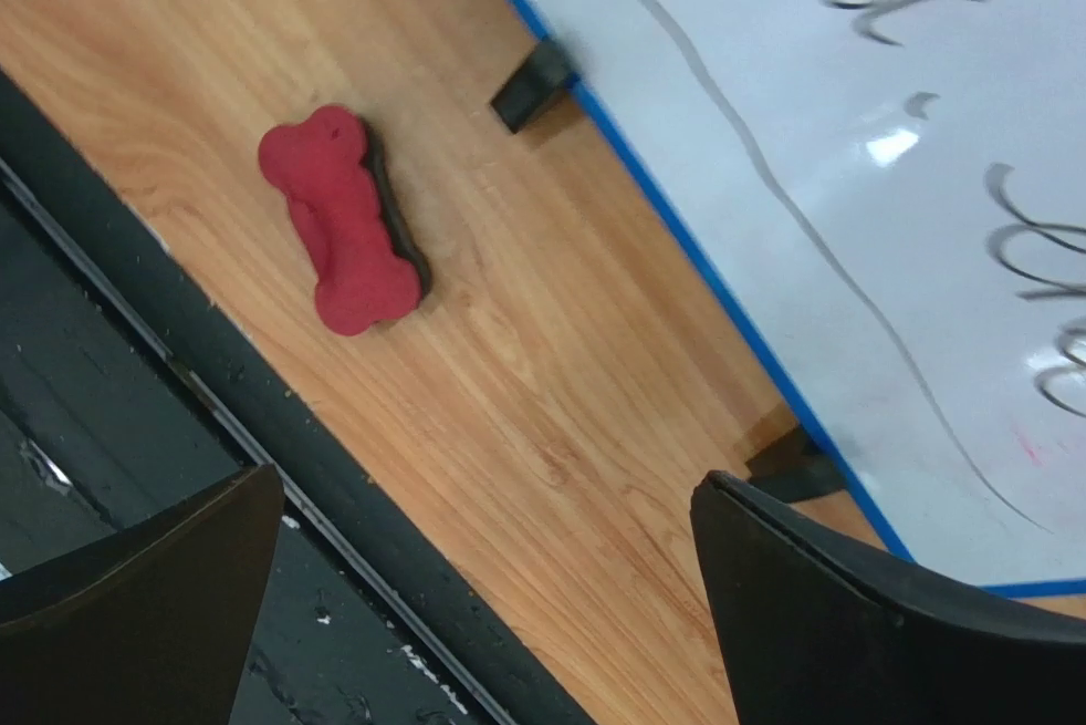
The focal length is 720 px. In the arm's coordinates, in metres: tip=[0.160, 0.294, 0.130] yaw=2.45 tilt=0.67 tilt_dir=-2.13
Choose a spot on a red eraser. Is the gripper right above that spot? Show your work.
Red eraser: pixel (313, 151)
Spot straight below the gripper: (519, 375)
Offset right in the picture: about -0.066 m
Offset up in the picture: about 0.079 m
Picture right, in the arm's axes = (cos(yaw), sin(yaw)) = (cos(2.45), sin(2.45)) = (-0.770, 0.638)
Picture up, in the arm's axes = (-sin(yaw), cos(yaw)) = (-0.638, -0.770)
Move = offset right * picture right + offset up * picture up = -0.066 * (-0.770, 0.638) + 0.079 * (-0.638, -0.770) = (0.000, -0.103) m
New position = tip + move = (0.160, 0.294) + (0.000, -0.103) = (0.160, 0.191) m
Distance to move = sqrt(0.000^2 + (-0.103)^2) = 0.103 m
Lined up (within 0.02 m)? 0.103 >= 0.02, so no
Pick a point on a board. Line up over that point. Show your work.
Board: pixel (914, 162)
Spot straight below the gripper: (519, 375)
Offset right in the picture: about 0.101 m
Offset up in the picture: about 0.067 m
Picture right, in the arm's axes = (cos(yaw), sin(yaw)) = (cos(2.45), sin(2.45)) = (-0.770, 0.638)
Picture up, in the arm's axes = (-sin(yaw), cos(yaw)) = (-0.638, -0.770)
Move = offset right * picture right + offset up * picture up = 0.101 * (-0.770, 0.638) + 0.067 * (-0.638, -0.770) = (-0.121, 0.013) m
New position = tip + move = (0.160, 0.294) + (-0.121, 0.013) = (0.039, 0.307) m
Distance to move = sqrt((-0.121)^2 + 0.013^2) = 0.122 m
Lined up already (within 0.02 m)? 0.122 >= 0.02, so no
